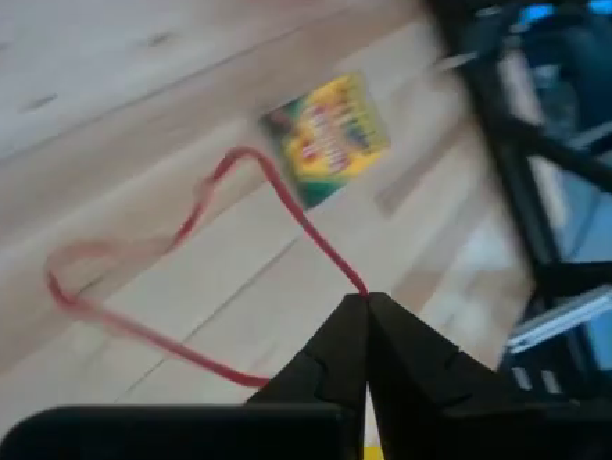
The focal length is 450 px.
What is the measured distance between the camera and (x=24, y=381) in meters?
0.201

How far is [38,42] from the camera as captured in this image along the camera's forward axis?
22.0 centimetres

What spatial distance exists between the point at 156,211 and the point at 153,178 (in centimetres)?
1.8

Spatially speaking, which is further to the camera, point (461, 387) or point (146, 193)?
point (146, 193)

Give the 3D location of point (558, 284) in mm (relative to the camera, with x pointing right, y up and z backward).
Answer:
(320, -69, -551)

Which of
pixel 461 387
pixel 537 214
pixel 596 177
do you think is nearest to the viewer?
pixel 461 387

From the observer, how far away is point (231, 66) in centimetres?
29.3

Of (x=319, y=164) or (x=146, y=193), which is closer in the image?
(x=146, y=193)

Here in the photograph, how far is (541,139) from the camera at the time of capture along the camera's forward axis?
0.494 metres

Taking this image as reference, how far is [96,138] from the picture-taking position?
233 mm

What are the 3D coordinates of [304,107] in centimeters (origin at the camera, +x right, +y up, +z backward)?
(-0.1, 8.7, -32.0)

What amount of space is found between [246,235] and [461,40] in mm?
346

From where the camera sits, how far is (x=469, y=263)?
472 mm

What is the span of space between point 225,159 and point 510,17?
37.8 centimetres

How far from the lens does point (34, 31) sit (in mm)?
219

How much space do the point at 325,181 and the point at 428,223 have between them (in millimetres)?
147

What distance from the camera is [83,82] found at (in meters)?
0.232

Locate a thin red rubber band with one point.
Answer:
(183, 231)
